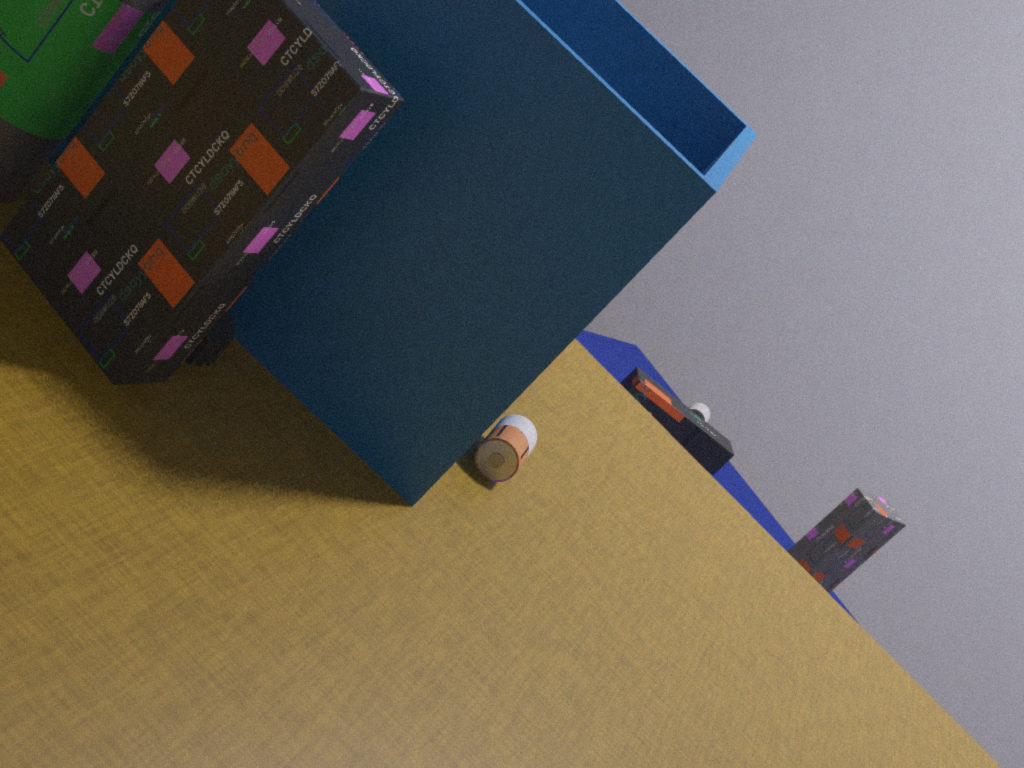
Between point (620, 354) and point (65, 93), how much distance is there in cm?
150.7

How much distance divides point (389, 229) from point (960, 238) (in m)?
2.869

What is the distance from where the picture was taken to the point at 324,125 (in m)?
0.590

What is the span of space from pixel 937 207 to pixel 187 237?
9.895ft

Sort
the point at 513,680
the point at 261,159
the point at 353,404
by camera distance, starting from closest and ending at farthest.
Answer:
the point at 261,159 < the point at 513,680 < the point at 353,404

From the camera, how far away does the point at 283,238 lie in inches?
25.16

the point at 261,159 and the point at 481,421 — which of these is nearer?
the point at 261,159

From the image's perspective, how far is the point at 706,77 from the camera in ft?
12.356

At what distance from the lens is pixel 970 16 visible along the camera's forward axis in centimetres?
341.4

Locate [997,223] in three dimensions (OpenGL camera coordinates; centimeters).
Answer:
(108.4, 35.8, -332.5)

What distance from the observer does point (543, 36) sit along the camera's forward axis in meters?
0.680

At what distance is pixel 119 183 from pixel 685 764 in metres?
0.397

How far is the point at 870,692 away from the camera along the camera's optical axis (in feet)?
3.388

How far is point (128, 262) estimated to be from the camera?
63.2 cm

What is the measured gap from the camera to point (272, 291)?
740 millimetres

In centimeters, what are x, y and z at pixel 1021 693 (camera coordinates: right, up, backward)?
(108.9, -66.1, -318.1)

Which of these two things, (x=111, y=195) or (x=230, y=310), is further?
(x=230, y=310)
